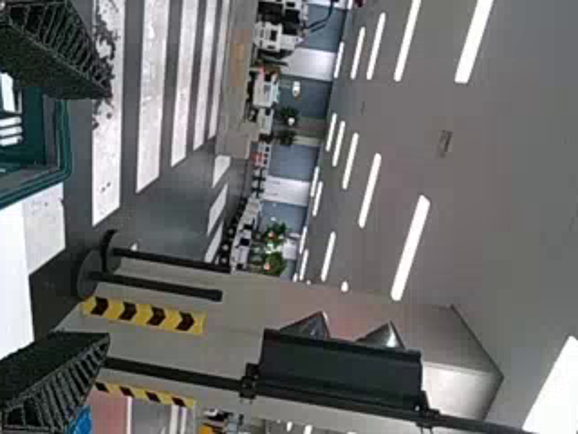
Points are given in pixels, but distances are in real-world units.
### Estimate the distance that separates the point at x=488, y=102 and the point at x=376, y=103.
About 13.6 feet

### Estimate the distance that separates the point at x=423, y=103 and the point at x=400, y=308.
About 9.2 feet

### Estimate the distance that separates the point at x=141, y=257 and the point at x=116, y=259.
About 0.8 feet

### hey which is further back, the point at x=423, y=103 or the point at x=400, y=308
The point at x=423, y=103

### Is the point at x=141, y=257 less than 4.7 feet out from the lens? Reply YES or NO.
NO

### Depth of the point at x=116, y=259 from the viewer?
About 9.3 feet

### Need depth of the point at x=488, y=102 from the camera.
About 10.8 feet

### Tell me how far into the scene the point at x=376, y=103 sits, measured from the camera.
About 24.0 feet

